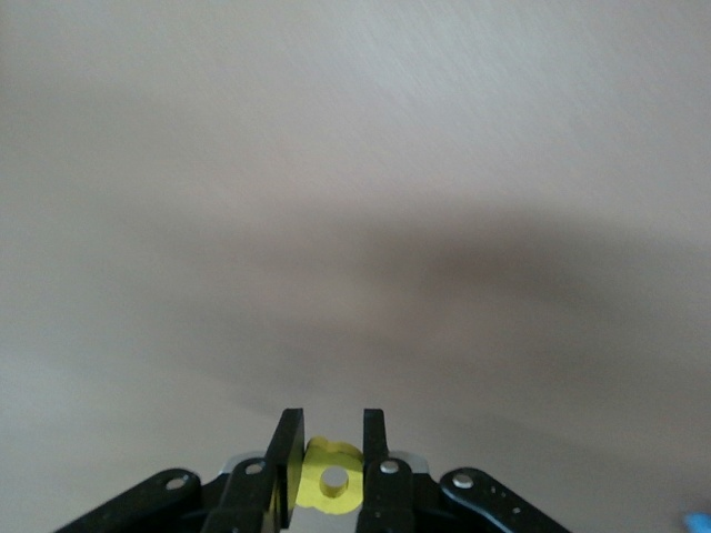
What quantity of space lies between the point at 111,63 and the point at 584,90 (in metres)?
0.19

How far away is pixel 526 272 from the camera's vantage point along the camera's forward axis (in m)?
0.17

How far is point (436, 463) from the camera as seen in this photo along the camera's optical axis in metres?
0.20

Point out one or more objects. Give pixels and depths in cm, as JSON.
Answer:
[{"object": "yellow letter", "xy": [329, 491], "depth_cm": 15.7}]

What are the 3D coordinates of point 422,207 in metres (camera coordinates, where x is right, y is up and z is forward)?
(0.025, 0.025, 0.169)

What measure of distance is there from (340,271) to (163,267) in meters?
0.09

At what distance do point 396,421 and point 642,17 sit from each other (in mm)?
179

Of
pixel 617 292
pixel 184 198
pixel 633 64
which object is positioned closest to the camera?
pixel 633 64

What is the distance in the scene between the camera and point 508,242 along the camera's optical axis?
166 mm

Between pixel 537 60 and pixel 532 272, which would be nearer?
pixel 537 60

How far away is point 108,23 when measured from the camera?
0.18 meters

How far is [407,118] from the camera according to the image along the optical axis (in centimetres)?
16.1

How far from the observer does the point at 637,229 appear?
0.505ft

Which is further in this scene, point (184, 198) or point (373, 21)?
point (184, 198)

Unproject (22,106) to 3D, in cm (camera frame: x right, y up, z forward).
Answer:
(-15.6, 7.7, 19.8)

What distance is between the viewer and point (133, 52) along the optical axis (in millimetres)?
178

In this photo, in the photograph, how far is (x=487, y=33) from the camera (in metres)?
0.15
